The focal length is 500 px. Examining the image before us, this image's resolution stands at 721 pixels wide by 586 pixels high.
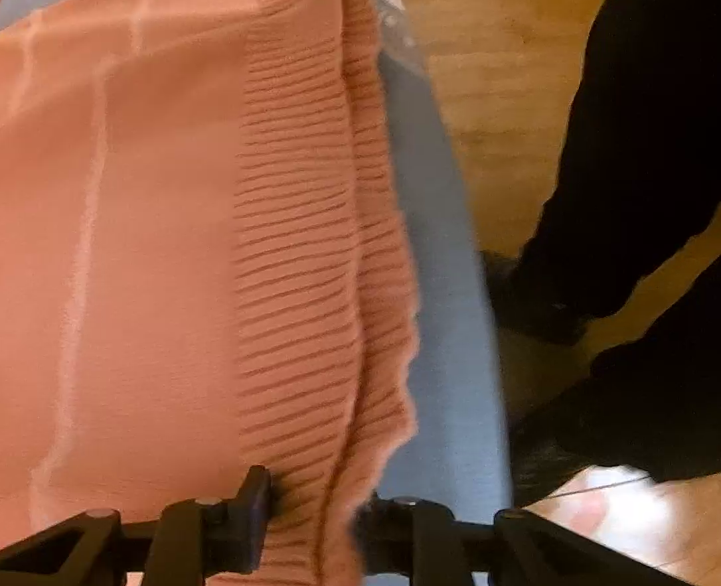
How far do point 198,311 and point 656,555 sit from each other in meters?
0.838

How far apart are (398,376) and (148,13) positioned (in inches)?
11.35

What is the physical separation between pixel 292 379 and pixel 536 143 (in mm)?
846

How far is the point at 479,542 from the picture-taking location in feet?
0.298

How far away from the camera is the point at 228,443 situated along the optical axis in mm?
146

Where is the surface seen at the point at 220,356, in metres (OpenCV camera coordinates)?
(-0.046, 0.020, 0.158)

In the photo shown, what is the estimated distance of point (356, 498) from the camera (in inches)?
5.33

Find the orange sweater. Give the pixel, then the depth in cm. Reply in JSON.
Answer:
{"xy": [61, 260], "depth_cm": 18.8}

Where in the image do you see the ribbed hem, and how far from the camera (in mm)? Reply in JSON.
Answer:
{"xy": [301, 285], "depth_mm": 166}

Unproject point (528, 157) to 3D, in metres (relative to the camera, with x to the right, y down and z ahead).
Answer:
(0.302, -0.248, 0.845)

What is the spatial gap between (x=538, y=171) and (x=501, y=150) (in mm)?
75

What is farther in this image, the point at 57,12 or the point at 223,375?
the point at 57,12

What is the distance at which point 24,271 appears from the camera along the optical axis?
0.617 ft

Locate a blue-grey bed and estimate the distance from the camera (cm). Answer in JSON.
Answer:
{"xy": [453, 285], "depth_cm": 19.7}

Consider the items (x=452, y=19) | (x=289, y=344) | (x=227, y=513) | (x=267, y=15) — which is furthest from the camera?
(x=452, y=19)

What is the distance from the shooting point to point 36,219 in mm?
213

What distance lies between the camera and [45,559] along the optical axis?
0.069 m

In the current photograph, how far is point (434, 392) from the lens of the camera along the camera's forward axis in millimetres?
180

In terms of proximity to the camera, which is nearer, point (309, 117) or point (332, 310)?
point (332, 310)

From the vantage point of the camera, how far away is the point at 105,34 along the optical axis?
269mm
